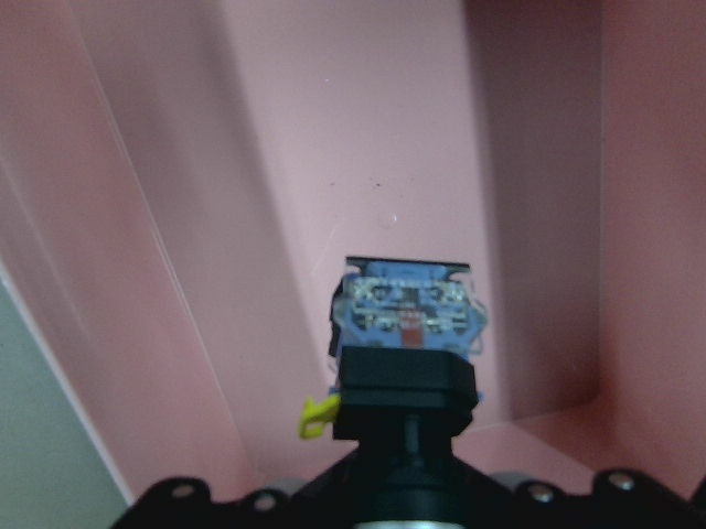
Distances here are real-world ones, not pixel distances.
1. How far apart, point to point, are point (x=467, y=396) and point (x=45, y=386)?
10.1 inches
2. Please verify whether the lens is less than 10 inches from point (x=467, y=396).
Yes
3. I want to know how far point (x=52, y=142) is from the camera.
6.9 inches
4. Estimate depth: point (x=663, y=33).
7.7 inches
5. How much larger is the depth of point (x=45, y=386) than that of point (x=316, y=153)?
1.7 inches
